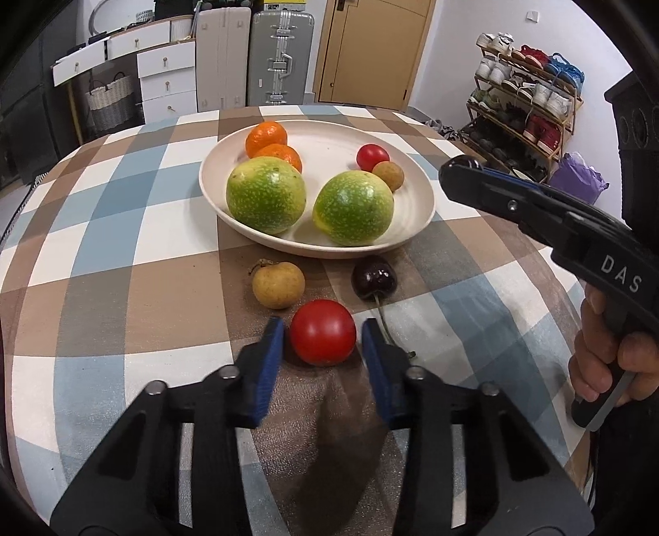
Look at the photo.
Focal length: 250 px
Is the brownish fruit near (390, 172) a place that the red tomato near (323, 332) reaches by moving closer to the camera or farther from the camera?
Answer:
farther
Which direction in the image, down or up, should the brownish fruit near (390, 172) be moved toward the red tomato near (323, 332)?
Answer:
down
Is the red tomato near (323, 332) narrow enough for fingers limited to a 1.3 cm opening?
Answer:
nope
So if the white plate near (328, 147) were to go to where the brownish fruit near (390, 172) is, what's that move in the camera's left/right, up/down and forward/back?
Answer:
5.2 cm right, 4.8 cm down, 5.8 cm back
